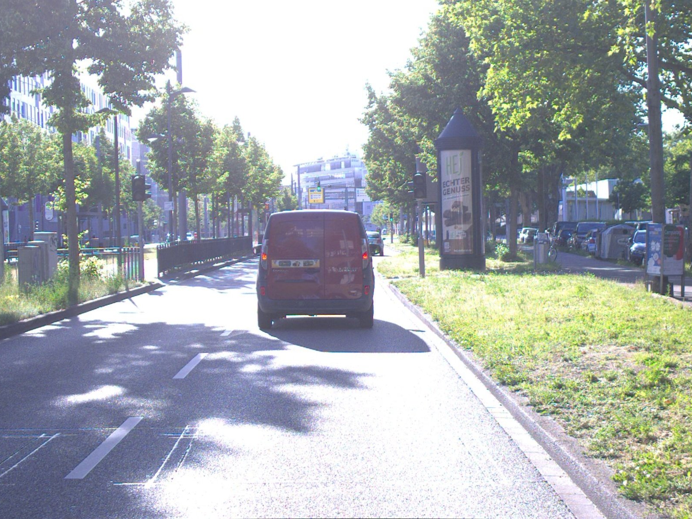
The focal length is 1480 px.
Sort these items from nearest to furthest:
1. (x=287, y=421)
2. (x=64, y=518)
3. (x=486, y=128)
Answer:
(x=64, y=518) < (x=287, y=421) < (x=486, y=128)

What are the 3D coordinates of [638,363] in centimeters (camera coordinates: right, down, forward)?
(283, 100, 1432)

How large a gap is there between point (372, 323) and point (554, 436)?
1347 centimetres

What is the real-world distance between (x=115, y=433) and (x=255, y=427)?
3.59 ft

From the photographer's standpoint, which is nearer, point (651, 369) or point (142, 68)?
point (651, 369)

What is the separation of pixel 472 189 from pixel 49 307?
1028 inches

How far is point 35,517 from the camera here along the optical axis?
7.82 meters

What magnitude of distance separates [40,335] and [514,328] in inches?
270

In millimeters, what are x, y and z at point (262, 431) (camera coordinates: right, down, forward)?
(-625, 1279, 11072)

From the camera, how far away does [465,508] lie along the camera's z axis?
8.09 m

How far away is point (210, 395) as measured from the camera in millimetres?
13442

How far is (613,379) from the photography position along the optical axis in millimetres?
13087

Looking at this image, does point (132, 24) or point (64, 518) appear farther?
point (132, 24)

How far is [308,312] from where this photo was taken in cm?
2122

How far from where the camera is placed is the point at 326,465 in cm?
958

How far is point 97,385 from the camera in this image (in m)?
14.3

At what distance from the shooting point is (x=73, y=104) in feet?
110

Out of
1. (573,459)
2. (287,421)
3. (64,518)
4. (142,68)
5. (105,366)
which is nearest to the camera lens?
(64,518)

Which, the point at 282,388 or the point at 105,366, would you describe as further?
the point at 105,366

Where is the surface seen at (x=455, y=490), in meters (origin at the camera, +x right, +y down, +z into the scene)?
(0.63, 1.32, 8.55)

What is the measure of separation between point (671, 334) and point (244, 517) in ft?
33.0

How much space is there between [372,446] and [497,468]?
3.93ft

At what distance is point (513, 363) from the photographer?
14803 mm
